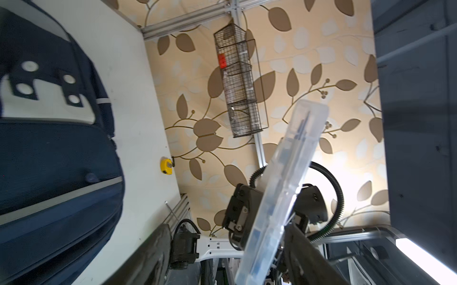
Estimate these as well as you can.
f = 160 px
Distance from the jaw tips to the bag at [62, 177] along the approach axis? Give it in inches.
Estimated 4.7 inches.
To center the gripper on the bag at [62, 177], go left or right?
Left, I think.
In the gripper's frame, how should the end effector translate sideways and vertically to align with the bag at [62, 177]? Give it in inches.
Shift 9.0 inches to the left and 2.1 inches down.
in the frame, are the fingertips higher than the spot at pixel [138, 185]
No.
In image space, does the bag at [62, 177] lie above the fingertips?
Yes.
